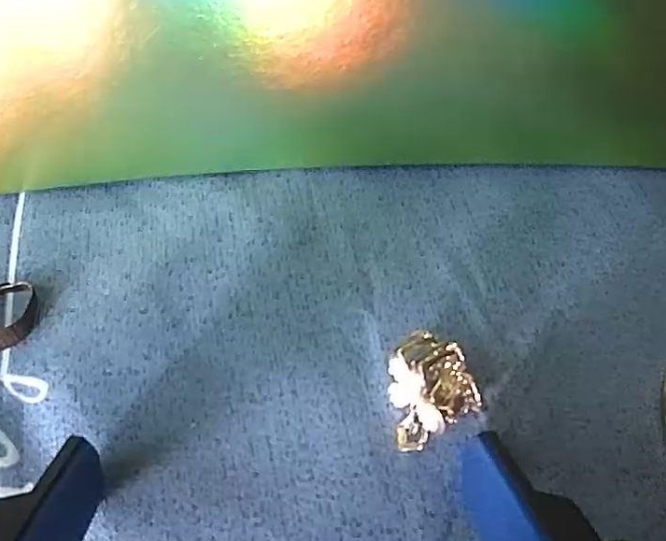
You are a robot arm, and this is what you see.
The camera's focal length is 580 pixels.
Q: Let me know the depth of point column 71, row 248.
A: about 150 mm
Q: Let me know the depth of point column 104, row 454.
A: about 118 mm
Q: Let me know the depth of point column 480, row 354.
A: about 138 mm
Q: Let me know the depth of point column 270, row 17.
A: about 121 mm
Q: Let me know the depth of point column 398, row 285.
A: about 148 mm
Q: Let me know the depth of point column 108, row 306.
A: about 139 mm
